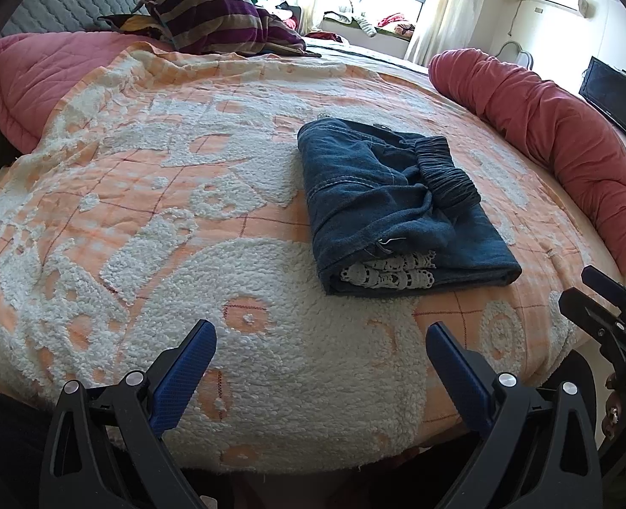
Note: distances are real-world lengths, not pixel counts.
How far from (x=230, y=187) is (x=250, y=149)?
0.077 meters

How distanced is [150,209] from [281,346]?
150 mm

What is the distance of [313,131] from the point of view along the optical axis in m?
0.217

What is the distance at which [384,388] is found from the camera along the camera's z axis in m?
0.135

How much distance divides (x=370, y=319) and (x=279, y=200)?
0.396ft

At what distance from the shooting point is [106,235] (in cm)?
15.1

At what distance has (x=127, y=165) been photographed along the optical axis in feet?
0.697

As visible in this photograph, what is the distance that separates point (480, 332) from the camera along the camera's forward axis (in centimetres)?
16.0

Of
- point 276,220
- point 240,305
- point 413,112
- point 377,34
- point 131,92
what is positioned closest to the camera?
point 240,305

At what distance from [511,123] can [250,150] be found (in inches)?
31.32

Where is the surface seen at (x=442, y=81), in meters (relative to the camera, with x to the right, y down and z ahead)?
(0.485, -0.655, 0.736)

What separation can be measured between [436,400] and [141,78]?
642mm

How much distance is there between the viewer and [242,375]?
0.123 meters

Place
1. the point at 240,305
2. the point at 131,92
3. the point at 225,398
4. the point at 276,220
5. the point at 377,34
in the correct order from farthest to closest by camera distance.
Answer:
the point at 377,34
the point at 131,92
the point at 276,220
the point at 240,305
the point at 225,398

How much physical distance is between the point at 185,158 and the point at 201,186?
64 millimetres

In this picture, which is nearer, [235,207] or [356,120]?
[235,207]

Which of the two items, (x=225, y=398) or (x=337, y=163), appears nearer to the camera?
(x=225, y=398)

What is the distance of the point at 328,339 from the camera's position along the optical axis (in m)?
0.143

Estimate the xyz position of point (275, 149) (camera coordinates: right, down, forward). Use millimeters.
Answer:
(-43, -117, 271)

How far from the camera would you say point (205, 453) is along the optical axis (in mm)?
107

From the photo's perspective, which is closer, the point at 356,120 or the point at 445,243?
the point at 445,243

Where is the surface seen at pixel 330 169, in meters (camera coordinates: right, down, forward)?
(0.012, -0.058, 0.170)

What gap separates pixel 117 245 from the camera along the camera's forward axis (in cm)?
15.0
